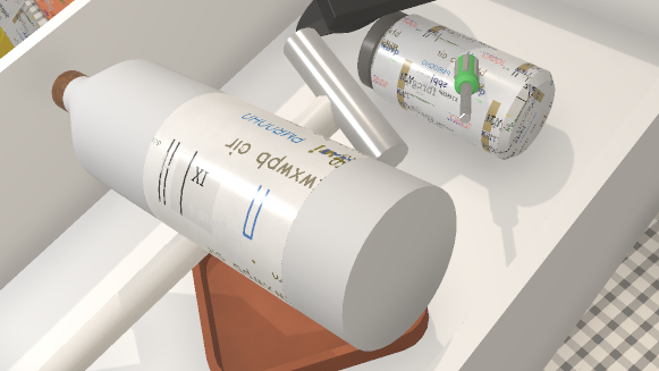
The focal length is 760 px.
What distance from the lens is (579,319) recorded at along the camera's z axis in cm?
53.7

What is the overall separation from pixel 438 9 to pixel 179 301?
0.37 m

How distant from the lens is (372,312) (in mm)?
367

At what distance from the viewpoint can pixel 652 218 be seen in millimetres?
572

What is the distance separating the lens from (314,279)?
35.3cm

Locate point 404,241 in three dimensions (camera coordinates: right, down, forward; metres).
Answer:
(0.036, 0.026, 0.364)

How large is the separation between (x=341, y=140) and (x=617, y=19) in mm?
269

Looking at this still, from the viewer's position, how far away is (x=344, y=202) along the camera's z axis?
35.3 centimetres

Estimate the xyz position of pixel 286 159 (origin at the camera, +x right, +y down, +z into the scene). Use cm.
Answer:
(-2.2, -1.3, 38.2)

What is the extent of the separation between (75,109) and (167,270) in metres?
0.12

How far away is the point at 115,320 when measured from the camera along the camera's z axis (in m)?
0.54

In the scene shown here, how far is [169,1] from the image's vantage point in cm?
63.4

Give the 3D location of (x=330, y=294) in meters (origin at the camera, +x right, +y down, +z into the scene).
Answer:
(0.000, 0.050, 0.348)

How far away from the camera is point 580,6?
70.7cm

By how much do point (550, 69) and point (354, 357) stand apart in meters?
0.32

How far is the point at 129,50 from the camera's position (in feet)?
2.05
